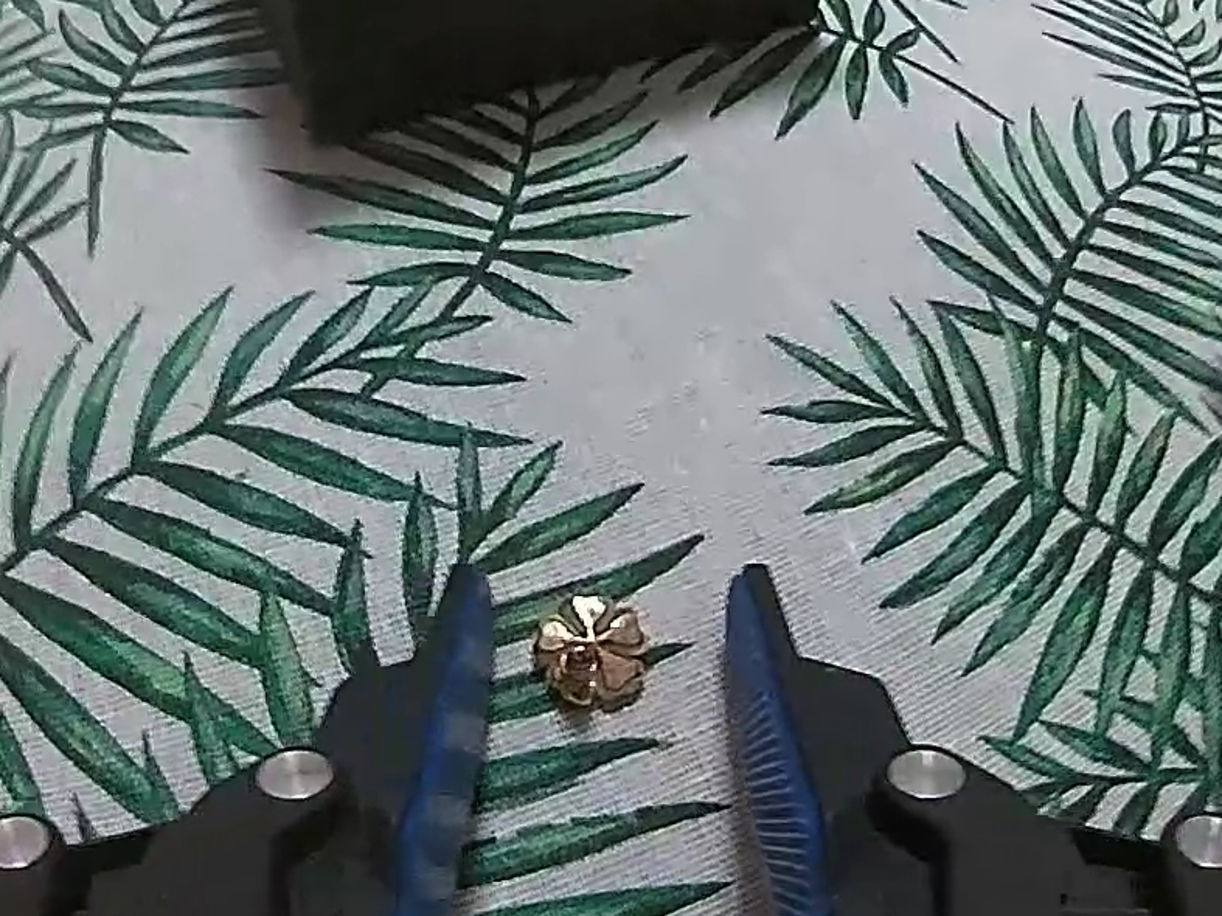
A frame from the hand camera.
Please tell me the depth of the small gold flower-shaped earring as seen from the camera. A rough figure will do.
13 cm

What distance is the palm-leaf tablecloth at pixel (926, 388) from the camera at? A rough figure will do.
16 cm

